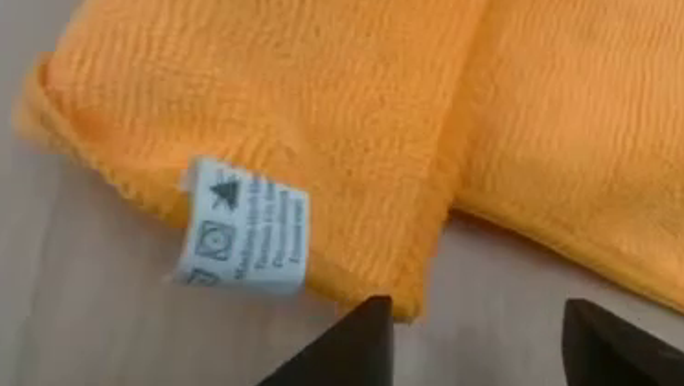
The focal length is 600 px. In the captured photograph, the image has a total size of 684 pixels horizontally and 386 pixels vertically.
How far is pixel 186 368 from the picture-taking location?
0.120 m

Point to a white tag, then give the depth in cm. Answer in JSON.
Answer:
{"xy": [243, 227], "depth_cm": 11.0}

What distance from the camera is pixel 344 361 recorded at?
82 mm

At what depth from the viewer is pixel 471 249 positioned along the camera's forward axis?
5.23 inches

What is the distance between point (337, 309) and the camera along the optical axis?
126 mm

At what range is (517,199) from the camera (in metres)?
0.129

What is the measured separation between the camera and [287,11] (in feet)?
0.425

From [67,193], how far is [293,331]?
0.174ft

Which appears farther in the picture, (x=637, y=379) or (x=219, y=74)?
(x=219, y=74)

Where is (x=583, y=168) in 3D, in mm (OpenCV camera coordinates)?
(55, -6, 131)

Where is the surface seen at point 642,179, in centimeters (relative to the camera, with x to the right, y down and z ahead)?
(7.0, -0.4, 13.3)

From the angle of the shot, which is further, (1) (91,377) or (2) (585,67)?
(2) (585,67)

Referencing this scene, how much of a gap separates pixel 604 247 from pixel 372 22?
7.2cm

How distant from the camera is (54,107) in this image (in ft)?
0.376

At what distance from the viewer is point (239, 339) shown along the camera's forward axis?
0.403ft

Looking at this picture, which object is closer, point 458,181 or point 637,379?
point 637,379

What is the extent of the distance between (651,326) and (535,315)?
0.098ft

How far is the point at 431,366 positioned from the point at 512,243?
0.034 meters
